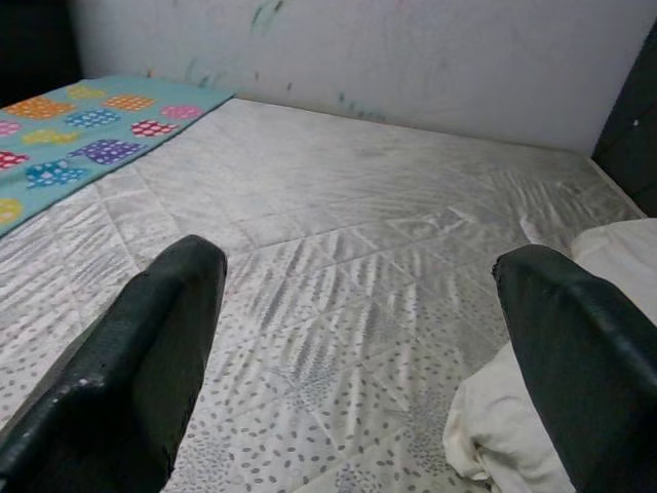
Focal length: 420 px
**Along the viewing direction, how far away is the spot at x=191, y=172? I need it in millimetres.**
947 mm.

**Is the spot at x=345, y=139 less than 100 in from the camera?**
Yes.

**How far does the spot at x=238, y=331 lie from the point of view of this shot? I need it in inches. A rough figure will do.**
22 in.

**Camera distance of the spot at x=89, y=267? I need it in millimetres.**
643 mm.

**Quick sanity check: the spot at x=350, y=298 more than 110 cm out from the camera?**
No.

